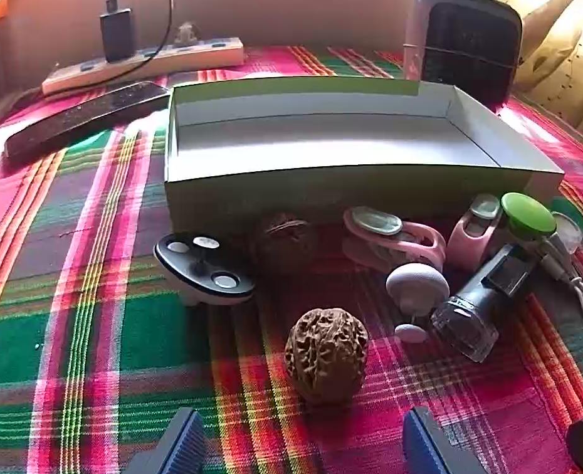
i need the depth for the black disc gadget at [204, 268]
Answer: 14.4 centimeters
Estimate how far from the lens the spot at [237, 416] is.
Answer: 11.8 centimeters
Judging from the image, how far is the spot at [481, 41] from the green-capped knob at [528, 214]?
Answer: 23.3 centimeters
